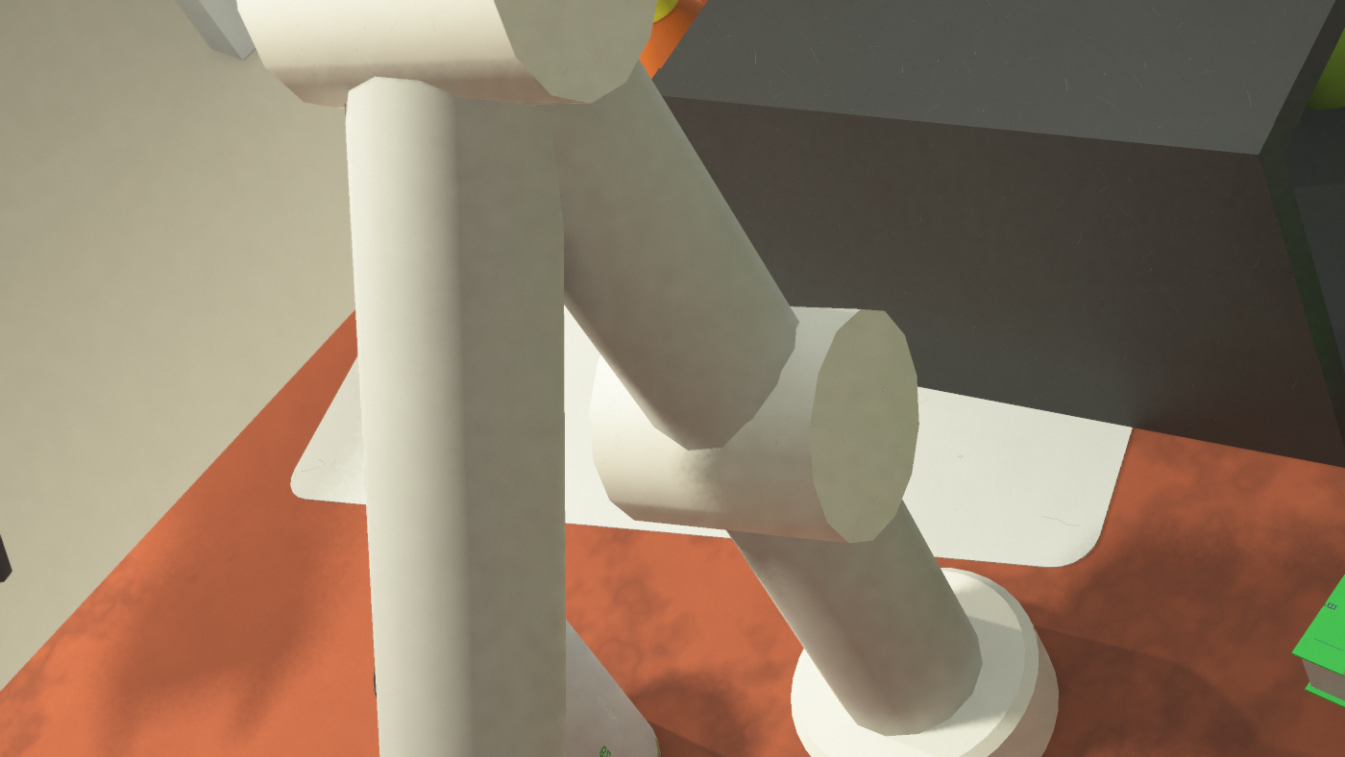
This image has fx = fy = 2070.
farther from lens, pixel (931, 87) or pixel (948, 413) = pixel (948, 413)
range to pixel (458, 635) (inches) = 23
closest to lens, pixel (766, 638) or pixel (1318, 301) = pixel (1318, 301)
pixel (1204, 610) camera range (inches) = 31
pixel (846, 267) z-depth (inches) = 34
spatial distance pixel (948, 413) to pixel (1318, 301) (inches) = 8
